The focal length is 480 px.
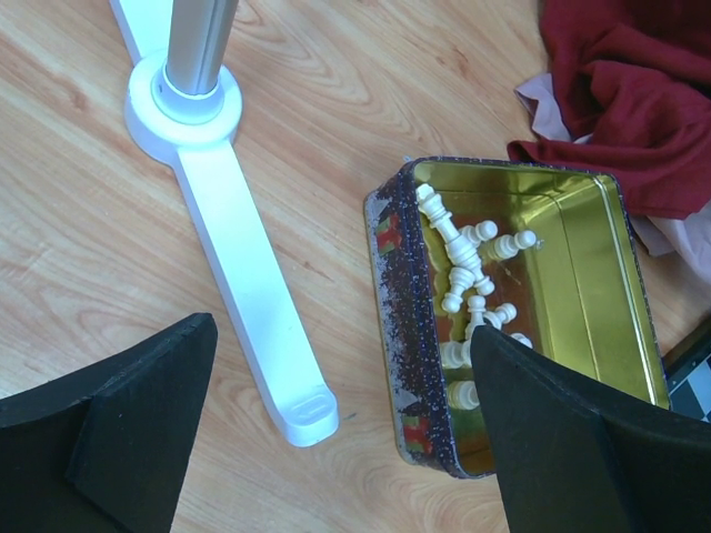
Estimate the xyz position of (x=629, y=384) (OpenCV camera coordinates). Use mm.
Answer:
(185, 80, 325)

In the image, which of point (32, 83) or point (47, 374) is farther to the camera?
point (32, 83)

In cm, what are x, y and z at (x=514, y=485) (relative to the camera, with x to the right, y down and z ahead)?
(3.7, 5.1, 11.0)

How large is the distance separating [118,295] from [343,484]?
15.4cm

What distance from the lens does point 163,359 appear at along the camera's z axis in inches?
4.21

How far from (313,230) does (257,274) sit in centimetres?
5.5

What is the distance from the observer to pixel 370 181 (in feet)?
1.024

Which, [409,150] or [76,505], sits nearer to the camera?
[76,505]

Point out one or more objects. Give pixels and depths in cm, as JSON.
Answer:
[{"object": "gold tin", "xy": [398, 300], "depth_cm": 26.5}]

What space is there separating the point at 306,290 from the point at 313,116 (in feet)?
0.373

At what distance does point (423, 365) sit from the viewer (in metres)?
0.244

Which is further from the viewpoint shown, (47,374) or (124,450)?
(47,374)

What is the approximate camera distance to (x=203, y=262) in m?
0.255

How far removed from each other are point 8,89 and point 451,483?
32.2 centimetres

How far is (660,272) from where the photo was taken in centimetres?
41.7

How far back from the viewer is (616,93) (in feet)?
1.138

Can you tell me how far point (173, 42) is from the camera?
0.201 metres

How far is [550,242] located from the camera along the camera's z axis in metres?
0.361
